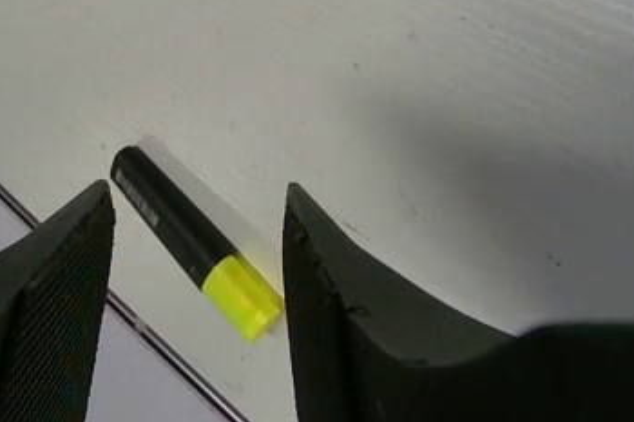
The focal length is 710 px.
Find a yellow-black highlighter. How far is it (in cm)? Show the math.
Position in the image: (192, 238)
Edges: (116, 157), (270, 325)
Apparent span = √((270 − 116)² + (325 − 157)²) = 228 px
True span ≈ 10.5 cm
Distance = focal length × true span / apparent span = 710 × 10.5 / 228 = 32.7 cm
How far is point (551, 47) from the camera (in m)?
0.185
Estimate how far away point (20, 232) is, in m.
0.473
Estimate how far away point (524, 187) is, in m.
0.205
